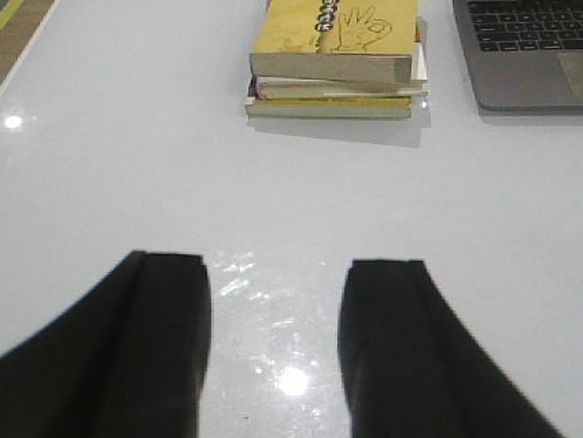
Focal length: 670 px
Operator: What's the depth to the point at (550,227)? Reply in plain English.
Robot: Around 20.3 inches.
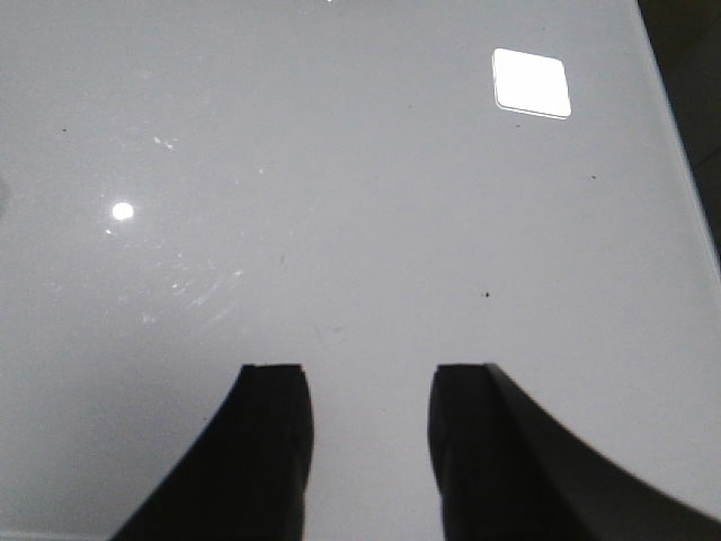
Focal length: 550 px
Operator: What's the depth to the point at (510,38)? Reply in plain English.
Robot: Around 21.4 inches.
